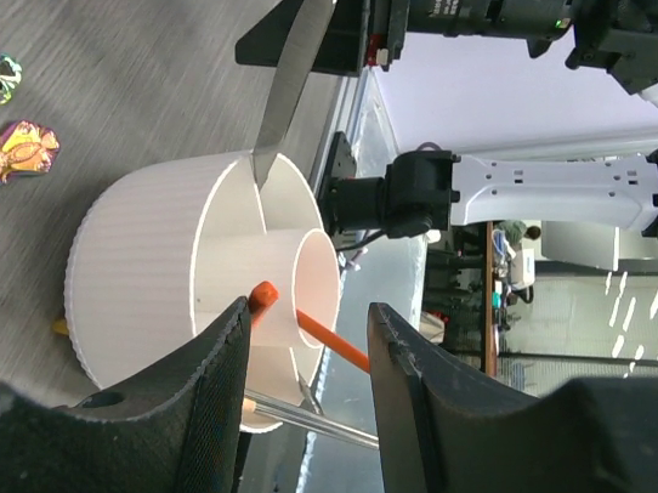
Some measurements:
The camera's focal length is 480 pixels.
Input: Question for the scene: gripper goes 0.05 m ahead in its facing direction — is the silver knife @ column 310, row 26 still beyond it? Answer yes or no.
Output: yes
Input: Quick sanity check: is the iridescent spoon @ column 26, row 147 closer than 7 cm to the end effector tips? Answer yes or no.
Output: no
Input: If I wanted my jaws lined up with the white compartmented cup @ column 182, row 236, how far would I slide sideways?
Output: left by 5.5 cm
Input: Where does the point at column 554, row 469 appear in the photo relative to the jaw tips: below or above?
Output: below
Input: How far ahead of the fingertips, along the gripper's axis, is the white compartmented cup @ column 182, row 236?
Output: around 4.9 cm
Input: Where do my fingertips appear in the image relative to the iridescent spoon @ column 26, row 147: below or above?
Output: below
